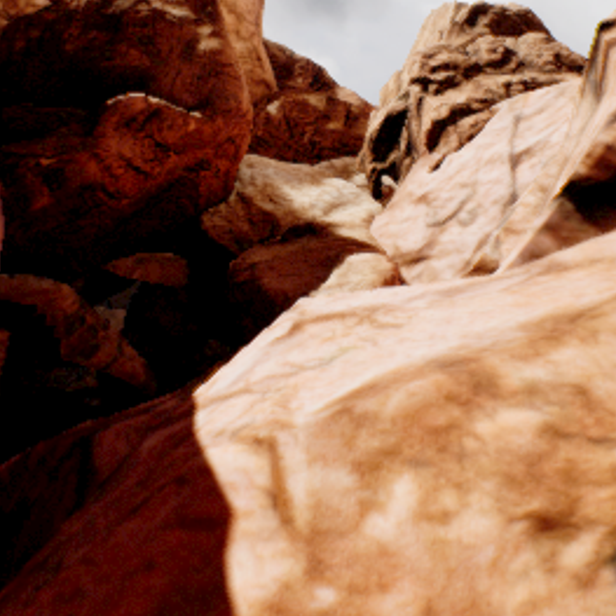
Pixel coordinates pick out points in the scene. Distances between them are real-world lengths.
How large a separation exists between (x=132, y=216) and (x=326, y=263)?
842 centimetres

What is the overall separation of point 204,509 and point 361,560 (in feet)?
4.21

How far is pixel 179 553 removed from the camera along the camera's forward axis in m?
5.93

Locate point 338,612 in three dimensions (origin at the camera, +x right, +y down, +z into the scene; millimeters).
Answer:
(205, 1915, 5413)

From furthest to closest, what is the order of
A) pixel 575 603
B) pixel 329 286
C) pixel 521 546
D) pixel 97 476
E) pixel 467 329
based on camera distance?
pixel 329 286, pixel 97 476, pixel 467 329, pixel 521 546, pixel 575 603

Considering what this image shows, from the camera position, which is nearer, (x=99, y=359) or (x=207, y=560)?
(x=207, y=560)

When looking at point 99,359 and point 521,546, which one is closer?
point 521,546

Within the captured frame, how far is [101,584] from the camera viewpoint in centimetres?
609

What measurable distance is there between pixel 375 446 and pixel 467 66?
3003 cm

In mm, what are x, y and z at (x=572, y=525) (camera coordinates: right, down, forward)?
(1786, 1395, 5423)

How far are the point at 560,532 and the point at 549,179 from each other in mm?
7953

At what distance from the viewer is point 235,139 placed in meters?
30.0

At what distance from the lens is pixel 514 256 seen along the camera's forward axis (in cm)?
849

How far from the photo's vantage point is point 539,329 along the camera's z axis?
6.78 m

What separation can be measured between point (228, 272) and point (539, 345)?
78.7 ft

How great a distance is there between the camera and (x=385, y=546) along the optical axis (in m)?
5.64

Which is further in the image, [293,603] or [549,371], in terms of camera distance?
[549,371]

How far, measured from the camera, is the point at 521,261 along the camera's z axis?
8.47m

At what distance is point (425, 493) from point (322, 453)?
87 centimetres

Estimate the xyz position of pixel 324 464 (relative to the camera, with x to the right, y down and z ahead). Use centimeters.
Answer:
(13, 114, 618)

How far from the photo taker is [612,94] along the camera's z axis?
919 cm

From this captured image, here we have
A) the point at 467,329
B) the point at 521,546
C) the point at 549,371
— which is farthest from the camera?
the point at 467,329

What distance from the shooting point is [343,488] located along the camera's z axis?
19.7ft
